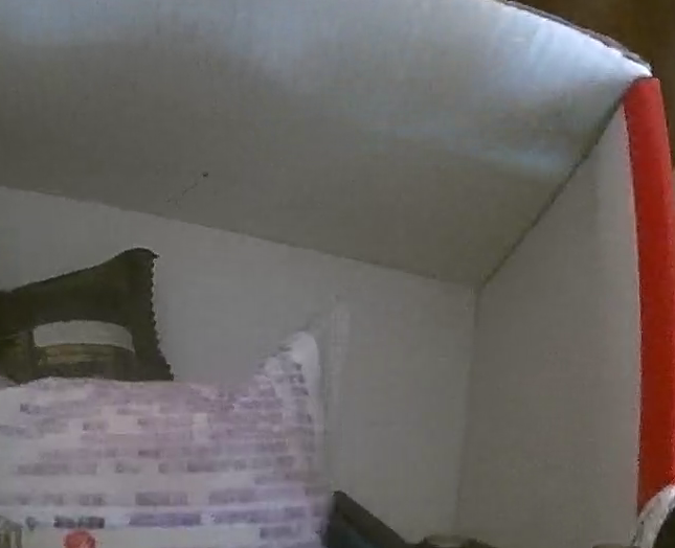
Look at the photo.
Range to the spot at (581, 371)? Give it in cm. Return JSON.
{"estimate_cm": 16.2}

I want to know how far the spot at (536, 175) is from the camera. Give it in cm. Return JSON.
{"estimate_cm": 19.8}

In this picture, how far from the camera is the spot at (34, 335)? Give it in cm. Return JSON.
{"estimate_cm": 18.1}

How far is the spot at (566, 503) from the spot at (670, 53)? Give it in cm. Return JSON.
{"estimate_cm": 174.8}

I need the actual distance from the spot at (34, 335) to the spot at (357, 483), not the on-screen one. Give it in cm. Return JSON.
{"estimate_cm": 9.8}

